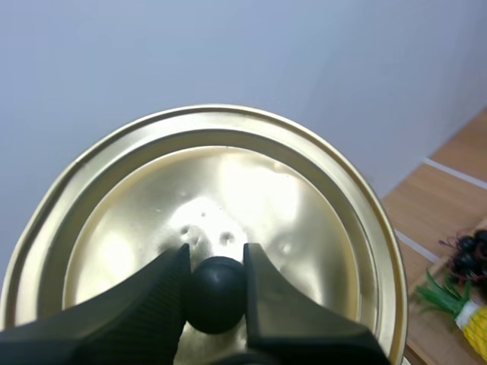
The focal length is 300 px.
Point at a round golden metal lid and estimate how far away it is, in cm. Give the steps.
Location: (215, 178)
Endpoints: (37, 209), (396, 242)
Size in pixels = sqrt((396 - 37)^2 + (242 - 209)^2) = 361 px
Physical size: about 16.9 cm
Depth = focal length * physical size / size in pixels = 300 * 16.9 / 361 = 14.0 cm
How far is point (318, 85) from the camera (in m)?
0.351
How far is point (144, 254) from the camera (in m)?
0.143
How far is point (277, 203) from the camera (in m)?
0.152
